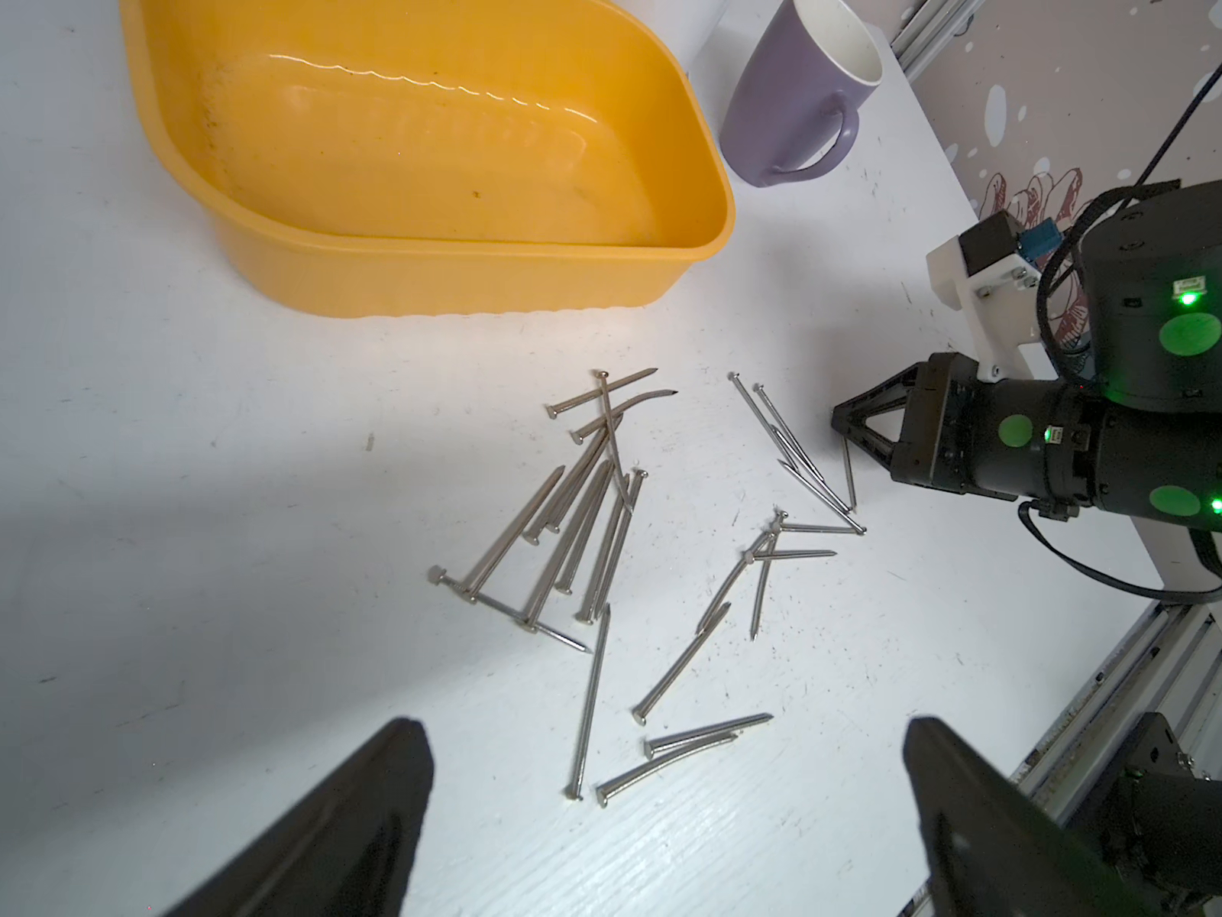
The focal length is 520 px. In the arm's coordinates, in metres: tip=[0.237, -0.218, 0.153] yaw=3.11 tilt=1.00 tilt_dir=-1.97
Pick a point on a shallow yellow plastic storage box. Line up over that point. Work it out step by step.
Shallow yellow plastic storage box: pixel (428, 157)
Spot straight below the gripper: (502, 719)
Gap right in the picture ~ -0.074 m
Gap up in the picture ~ 0.254 m
Picture right, in the arm's axes = (cos(yaw), sin(yaw)) = (cos(3.11), sin(3.11)) = (-1.000, 0.032)
Picture up, in the arm's axes = (-sin(yaw), cos(yaw)) = (-0.032, -1.000)
Move = gap right * picture right + gap up * picture up = -0.074 * (-1.000, 0.032) + 0.254 * (-0.032, -1.000) = (0.066, -0.256) m
Goal = tip + move = (0.237, -0.218) + (0.066, -0.256) = (0.303, -0.474) m
Length of the move = sqrt(0.066**2 + (-0.256)**2) = 0.264 m
Already lined up (within 0.02 m)? 0.264 >= 0.02, so no
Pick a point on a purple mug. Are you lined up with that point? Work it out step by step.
Purple mug: pixel (814, 68)
Spot straight below the gripper: (502, 719)
Gap right in the picture ~ 0.128 m
Gap up in the picture ~ 0.352 m
Picture right, in the arm's axes = (cos(yaw), sin(yaw)) = (cos(3.11), sin(3.11)) = (-1.000, 0.032)
Picture up, in the arm's axes = (-sin(yaw), cos(yaw)) = (-0.032, -1.000)
Move = gap right * picture right + gap up * picture up = 0.128 * (-1.000, 0.032) + 0.352 * (-0.032, -1.000) = (-0.139, -0.348) m
Goal = tip + move = (0.237, -0.218) + (-0.139, -0.348) = (0.098, -0.566) m
Length of the move = sqrt((-0.139)**2 + (-0.348)**2) = 0.375 m
Lined up (within 0.02 m)? 0.375 >= 0.02, so no
